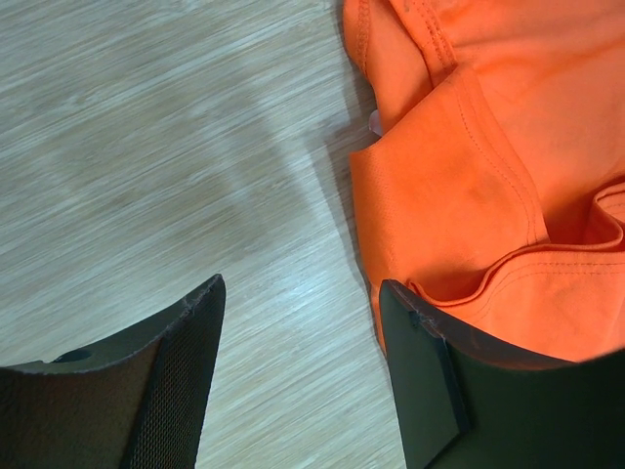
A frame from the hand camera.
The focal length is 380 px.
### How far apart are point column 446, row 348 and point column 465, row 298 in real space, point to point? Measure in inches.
Approximately 5.5 in.

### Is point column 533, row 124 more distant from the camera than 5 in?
Yes.

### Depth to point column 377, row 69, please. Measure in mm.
It's 184 mm away.

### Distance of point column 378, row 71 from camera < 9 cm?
No.

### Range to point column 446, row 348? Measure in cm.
Estimated at 8.1 cm.

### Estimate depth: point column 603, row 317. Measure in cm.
The depth is 24.4 cm.

